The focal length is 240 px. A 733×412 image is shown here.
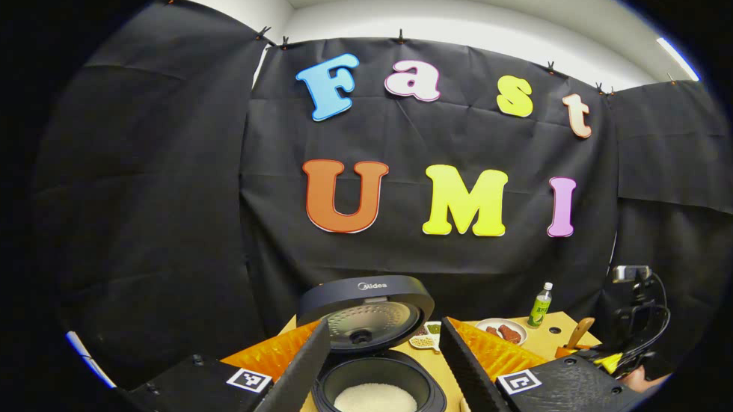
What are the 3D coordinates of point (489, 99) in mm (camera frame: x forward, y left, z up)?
(782, -477, 499)

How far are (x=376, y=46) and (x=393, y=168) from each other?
0.62 meters

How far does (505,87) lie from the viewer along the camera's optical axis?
76.3cm

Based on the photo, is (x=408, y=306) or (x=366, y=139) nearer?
(x=408, y=306)

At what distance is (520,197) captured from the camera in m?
0.80

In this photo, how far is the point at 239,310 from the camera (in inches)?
30.48

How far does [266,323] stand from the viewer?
87.8cm

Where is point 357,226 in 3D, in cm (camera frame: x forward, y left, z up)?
(86.5, 3.5, -8.3)

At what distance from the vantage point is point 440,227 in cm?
84.6

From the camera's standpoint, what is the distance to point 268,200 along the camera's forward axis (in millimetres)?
854

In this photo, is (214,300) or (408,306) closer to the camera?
(408,306)

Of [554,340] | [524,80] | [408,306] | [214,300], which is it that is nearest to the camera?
[408,306]

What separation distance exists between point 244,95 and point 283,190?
473mm

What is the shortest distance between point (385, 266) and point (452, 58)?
1008 millimetres

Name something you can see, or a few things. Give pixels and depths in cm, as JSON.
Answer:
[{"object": "rice cooker", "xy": [379, 398], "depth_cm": 33.9}]

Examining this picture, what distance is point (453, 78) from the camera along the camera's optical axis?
0.79 meters

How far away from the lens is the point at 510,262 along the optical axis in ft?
2.63

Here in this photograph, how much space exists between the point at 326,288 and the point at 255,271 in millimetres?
740
